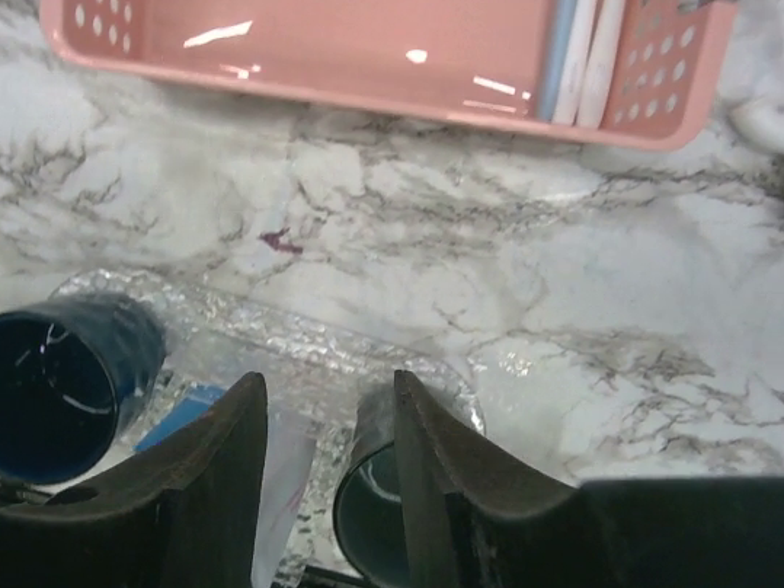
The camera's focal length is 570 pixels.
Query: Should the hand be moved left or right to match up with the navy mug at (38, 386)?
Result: left
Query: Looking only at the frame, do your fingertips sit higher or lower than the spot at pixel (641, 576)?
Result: higher
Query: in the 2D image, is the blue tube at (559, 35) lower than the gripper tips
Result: no
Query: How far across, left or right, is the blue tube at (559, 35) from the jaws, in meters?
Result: right 0.123 m
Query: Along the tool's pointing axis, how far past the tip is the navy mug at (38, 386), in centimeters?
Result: approx. 10.2 cm
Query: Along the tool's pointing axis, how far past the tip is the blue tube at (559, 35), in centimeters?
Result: approx. 23.8 cm
